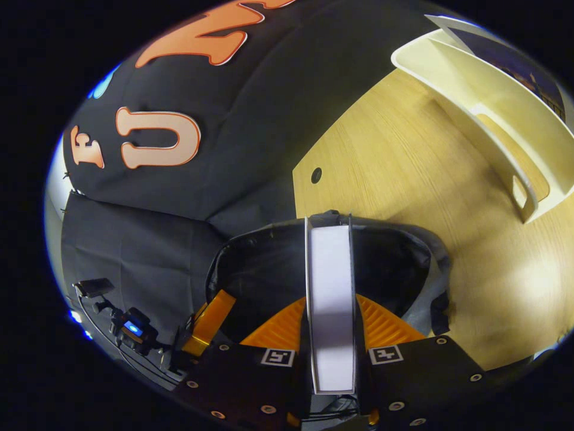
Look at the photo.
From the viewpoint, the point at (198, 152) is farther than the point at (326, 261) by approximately 42.0 centimetres.
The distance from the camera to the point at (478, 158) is 16.2 centimetres.
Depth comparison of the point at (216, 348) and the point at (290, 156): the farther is the point at (290, 156).
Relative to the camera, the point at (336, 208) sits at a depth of 47.5 centimetres.
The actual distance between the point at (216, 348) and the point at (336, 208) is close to 44.9 centimetres.
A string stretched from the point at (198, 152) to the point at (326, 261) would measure 59.4 centimetres.
